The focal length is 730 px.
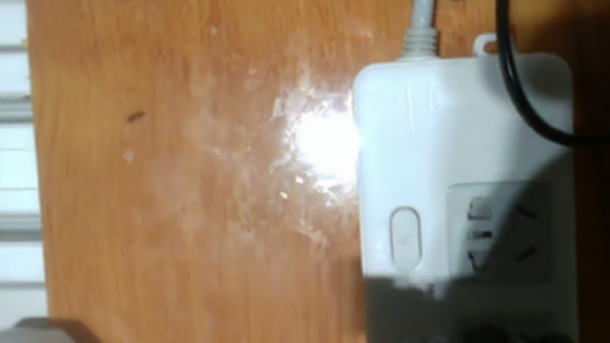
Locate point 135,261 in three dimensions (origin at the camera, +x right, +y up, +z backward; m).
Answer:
(-0.064, -0.034, -0.282)

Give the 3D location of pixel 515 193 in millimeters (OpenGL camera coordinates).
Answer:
(67, -7, -227)

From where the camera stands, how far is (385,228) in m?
0.235

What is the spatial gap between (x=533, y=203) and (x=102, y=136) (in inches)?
6.22

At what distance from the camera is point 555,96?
223 mm

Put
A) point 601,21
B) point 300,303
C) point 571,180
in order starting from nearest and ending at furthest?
point 571,180
point 601,21
point 300,303

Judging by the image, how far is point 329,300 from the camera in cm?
27.2

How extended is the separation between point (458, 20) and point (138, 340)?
0.169 meters

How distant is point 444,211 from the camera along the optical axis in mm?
231

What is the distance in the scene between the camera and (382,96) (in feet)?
0.759

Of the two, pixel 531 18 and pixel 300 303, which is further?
pixel 300 303

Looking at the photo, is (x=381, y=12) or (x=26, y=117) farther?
(x=26, y=117)

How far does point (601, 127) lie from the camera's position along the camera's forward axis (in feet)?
0.823

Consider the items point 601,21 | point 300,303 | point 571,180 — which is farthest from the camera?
point 300,303

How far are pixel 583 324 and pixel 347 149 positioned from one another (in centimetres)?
10.7

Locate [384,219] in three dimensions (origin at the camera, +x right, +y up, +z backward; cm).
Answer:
(2.6, -1.5, -23.5)

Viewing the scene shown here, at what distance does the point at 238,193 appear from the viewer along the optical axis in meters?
0.274

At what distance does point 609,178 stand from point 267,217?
0.407 feet

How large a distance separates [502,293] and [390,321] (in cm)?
3.7

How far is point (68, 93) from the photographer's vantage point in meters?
0.281

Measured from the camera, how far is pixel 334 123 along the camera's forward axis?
266 mm

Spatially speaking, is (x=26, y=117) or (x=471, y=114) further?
(x=26, y=117)
